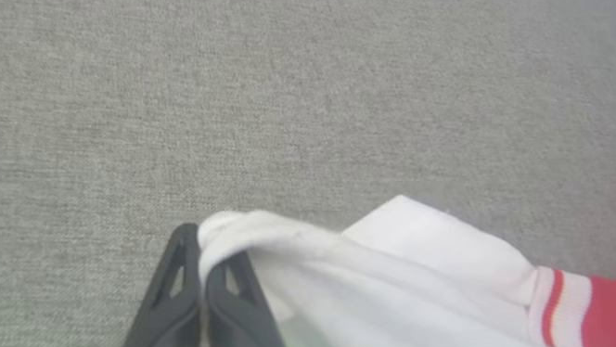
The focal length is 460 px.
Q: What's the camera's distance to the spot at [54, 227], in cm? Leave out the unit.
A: 12.2
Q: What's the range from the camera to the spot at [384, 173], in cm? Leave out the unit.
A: 17.8
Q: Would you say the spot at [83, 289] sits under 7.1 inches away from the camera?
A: yep
